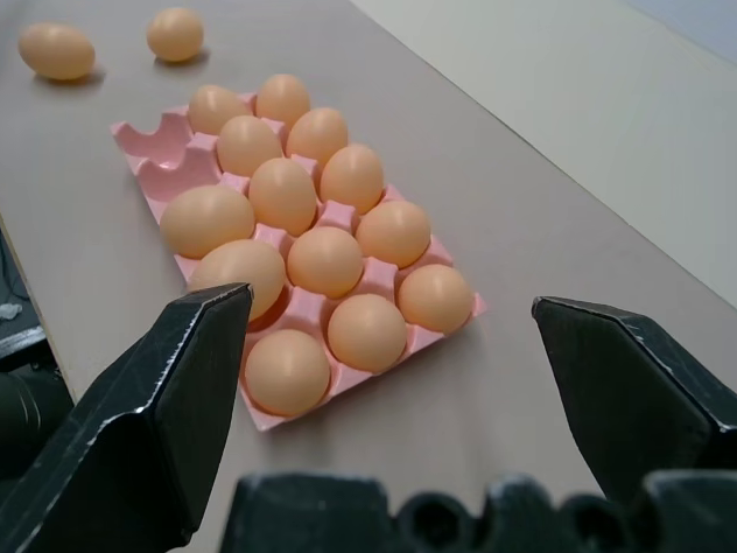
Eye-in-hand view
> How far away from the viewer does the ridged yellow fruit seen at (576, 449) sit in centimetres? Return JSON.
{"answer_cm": null}
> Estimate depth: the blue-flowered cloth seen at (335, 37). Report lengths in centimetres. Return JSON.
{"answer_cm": null}
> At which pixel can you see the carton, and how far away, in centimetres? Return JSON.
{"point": [152, 141], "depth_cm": 30.6}
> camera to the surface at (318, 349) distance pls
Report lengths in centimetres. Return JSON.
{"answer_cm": 20.8}
